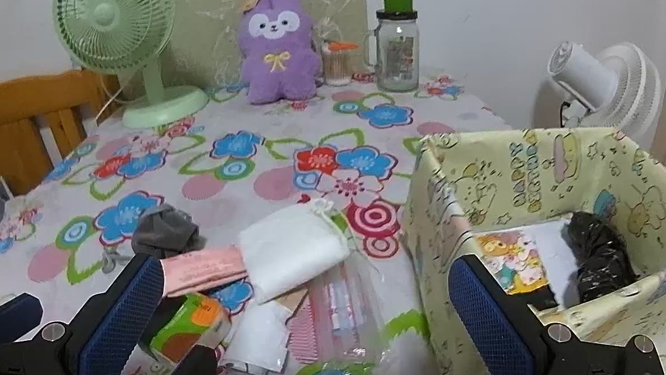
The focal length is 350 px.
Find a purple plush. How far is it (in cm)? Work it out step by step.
Position in the image: (277, 47)
Edges: (240, 50), (315, 43)
Size in pixels = sqrt((315 - 240)**2 + (50 - 43)**2) = 75 px
True size ~ 13.5 cm
Distance = focal length * true size / size in pixels = 350 * 13.5 / 75 = 63.0 cm
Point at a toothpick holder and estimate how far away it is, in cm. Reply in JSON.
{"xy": [340, 64], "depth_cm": 63.2}
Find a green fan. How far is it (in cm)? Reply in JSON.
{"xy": [112, 19], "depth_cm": 43.3}
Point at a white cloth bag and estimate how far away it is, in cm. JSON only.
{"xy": [291, 252], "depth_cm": 23.1}
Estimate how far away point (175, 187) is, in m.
0.389
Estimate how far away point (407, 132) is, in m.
0.453
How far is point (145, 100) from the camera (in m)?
0.634
